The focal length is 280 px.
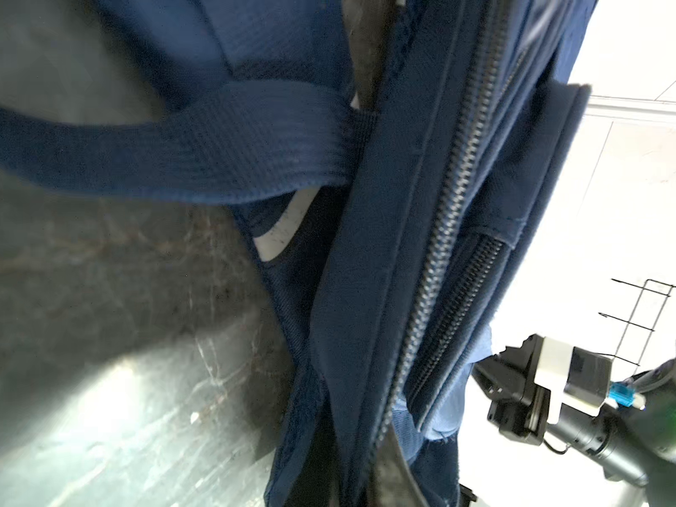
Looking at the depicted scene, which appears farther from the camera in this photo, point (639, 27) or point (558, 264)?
point (558, 264)

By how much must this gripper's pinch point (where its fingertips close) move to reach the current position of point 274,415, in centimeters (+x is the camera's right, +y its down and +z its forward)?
(-3.5, 2.5, 4.5)

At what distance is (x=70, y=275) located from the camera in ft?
0.201

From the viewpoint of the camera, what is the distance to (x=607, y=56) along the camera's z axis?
453mm

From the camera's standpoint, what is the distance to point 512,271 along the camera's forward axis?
8.7cm

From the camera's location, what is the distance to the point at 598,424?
255 mm

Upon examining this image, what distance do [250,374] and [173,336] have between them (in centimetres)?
4.1

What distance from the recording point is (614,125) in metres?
0.594

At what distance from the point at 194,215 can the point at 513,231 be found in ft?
0.299

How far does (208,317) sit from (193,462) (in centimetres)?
5.3

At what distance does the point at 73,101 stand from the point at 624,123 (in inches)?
35.45

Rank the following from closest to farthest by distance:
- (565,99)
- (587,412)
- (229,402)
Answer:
(565,99)
(229,402)
(587,412)

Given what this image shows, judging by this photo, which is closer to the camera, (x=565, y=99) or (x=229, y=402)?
(x=565, y=99)

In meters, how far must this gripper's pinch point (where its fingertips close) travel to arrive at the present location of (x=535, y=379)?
0.247

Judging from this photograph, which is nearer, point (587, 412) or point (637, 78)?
point (587, 412)

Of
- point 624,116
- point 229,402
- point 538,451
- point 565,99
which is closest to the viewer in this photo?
point 565,99

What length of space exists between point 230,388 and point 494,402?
305 mm

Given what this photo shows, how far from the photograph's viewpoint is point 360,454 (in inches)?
2.59

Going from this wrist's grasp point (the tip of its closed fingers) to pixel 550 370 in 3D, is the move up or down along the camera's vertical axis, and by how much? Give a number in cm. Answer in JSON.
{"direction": "down", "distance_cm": 4.8}

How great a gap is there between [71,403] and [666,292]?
2.974 feet

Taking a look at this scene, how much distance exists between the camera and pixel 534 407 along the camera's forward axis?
266 mm

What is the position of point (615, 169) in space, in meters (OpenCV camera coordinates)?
(0.627, -0.177, 0.597)

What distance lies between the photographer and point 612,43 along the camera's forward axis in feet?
1.384

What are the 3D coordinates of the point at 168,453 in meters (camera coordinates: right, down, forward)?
(-0.054, 0.060, 0.096)

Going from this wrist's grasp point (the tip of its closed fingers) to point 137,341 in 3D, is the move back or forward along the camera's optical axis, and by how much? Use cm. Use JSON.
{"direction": "back", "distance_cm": 1.9}

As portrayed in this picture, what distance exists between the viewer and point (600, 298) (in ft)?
2.050

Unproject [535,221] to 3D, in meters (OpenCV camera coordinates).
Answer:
(0.060, -0.009, 0.082)
